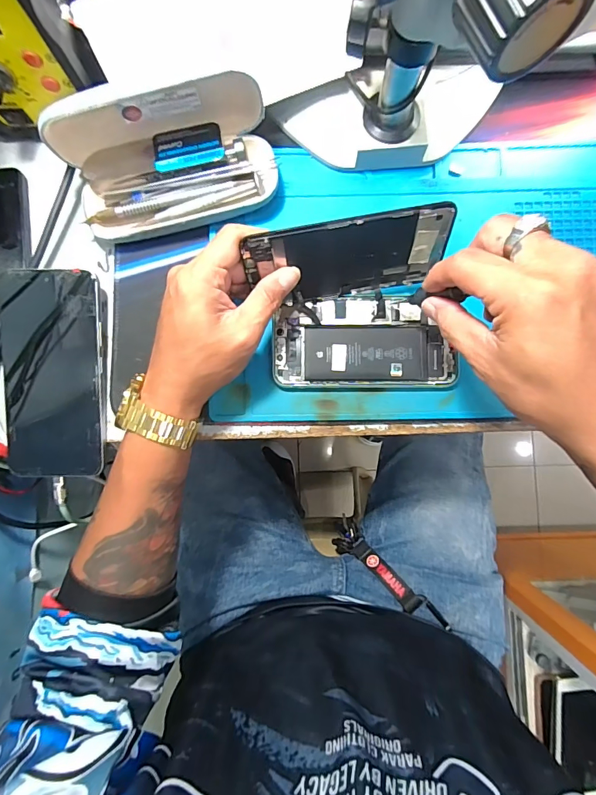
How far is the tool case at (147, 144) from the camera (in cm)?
31.0
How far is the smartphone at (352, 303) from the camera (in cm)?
29.3
